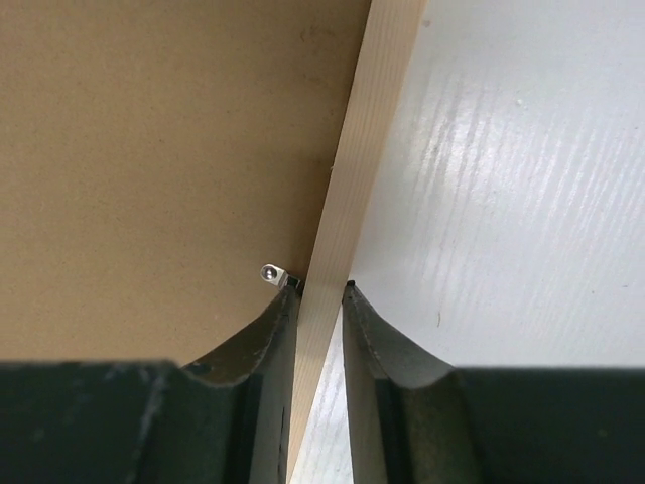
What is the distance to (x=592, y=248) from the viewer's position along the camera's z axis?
0.15 metres

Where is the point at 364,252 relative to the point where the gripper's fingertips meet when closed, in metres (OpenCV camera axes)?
(0.016, -0.017, 0.005)

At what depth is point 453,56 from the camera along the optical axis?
12.3 cm

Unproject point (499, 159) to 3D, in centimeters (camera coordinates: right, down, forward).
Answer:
(6.1, -3.2, 13.6)

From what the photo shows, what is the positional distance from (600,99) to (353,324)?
0.11 m

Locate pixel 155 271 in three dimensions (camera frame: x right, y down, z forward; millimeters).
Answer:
(-74, 8, 166)

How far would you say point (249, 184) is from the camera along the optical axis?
0.15m

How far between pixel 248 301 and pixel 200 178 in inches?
2.18

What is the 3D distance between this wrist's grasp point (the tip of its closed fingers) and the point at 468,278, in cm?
6.0

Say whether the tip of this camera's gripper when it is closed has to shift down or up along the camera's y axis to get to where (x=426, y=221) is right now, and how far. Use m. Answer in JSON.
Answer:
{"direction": "up", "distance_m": 0.029}

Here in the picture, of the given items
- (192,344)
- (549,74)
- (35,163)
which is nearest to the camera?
(549,74)

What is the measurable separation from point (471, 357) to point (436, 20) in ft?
0.43

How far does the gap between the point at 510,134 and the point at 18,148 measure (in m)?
0.18

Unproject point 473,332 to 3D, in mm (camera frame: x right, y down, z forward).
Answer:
(62, 34, 165)

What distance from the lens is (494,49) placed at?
120 millimetres

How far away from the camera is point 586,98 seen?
0.413 ft

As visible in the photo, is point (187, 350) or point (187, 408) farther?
point (187, 350)

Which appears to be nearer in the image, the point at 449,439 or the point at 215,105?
the point at 449,439

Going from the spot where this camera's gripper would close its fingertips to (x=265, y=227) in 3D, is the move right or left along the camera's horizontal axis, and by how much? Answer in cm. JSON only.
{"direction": "left", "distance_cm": 2.3}

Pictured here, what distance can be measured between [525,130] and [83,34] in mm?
155

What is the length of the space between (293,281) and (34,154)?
11.1 cm

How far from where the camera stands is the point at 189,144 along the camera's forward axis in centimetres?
14.8

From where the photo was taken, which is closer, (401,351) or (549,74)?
(401,351)

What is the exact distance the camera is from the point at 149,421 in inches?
1.15

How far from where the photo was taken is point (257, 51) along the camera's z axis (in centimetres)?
13.2

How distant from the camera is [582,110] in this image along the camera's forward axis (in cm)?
12.8

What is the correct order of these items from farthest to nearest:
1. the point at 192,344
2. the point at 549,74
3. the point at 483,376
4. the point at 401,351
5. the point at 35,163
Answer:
the point at 192,344 → the point at 35,163 → the point at 549,74 → the point at 401,351 → the point at 483,376
